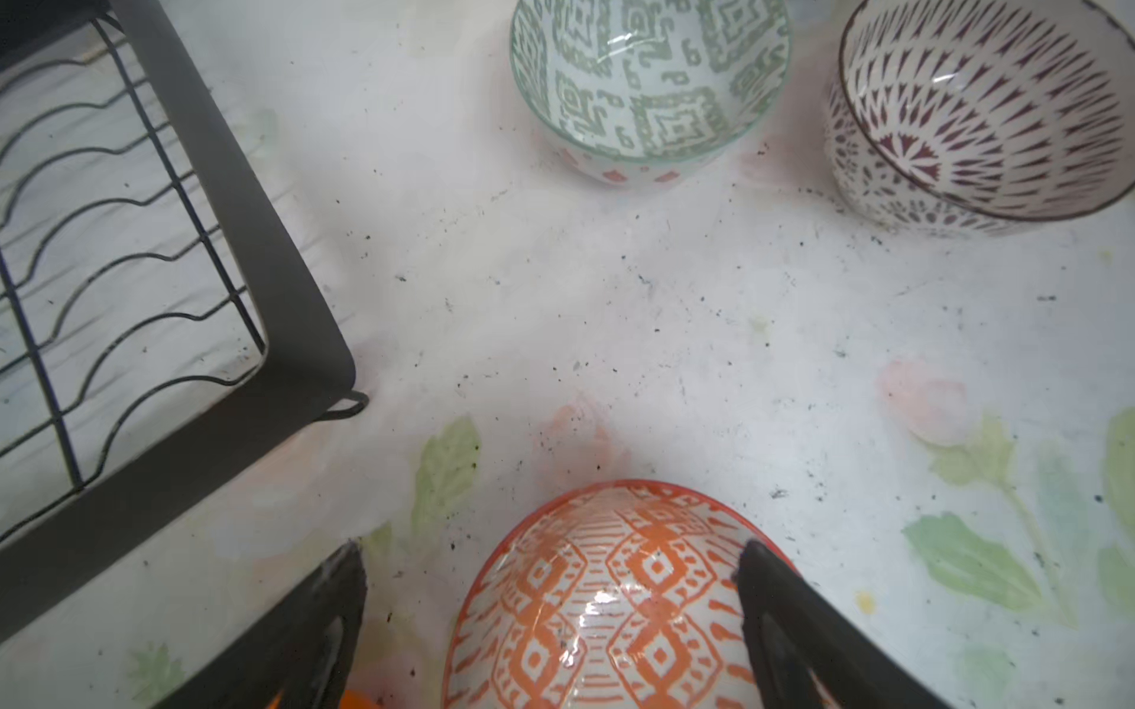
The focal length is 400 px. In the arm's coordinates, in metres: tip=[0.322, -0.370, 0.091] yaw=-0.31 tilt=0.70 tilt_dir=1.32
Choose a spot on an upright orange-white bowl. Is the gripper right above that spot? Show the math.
Upright orange-white bowl: at (601, 614)
Going straight down, the gripper lands at: (564, 509)
Gap right in the picture ≈ 0.015 m
Gap up in the picture ≈ -0.037 m
Picture right, in the arm's axes = (cos(yaw), sin(yaw)) = (cos(-0.31), sin(-0.31)) = (0.952, -0.305)
Picture up, in the arm's axes = (-sin(yaw), cos(yaw)) = (0.305, 0.952)
Move = gap right · picture right + gap up · picture up = 0.015 · (0.952, -0.305) + (-0.037) · (0.305, 0.952) = (0.003, -0.040) m
New position = tip + move = (0.322, -0.370) + (0.003, -0.040) = (0.325, -0.410) m
Distance to move = √(0.003² + (-0.040)²) = 0.040 m
Lined up (within 0.02 m)? 0.040 ≥ 0.02, so no
